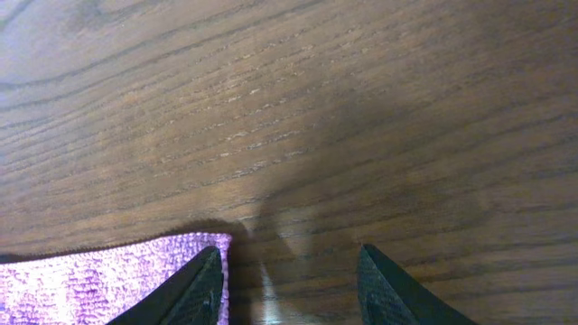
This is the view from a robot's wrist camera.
<question>how far do I still have to push forward to be even with the cloth @ (81, 288)
A rough figure will do.</question>
<answer>27 mm.</answer>
<question>Give me the side offset to the cloth @ (81, 288), measured from the fingertips. A rough figure will do.</question>
<answer>96 mm left.</answer>
<question>Need the vertical delta between the gripper's pointing axis and the cloth @ (81, 288) in tool coordinates. A rough figure will do.</question>
<answer>40 mm down.</answer>
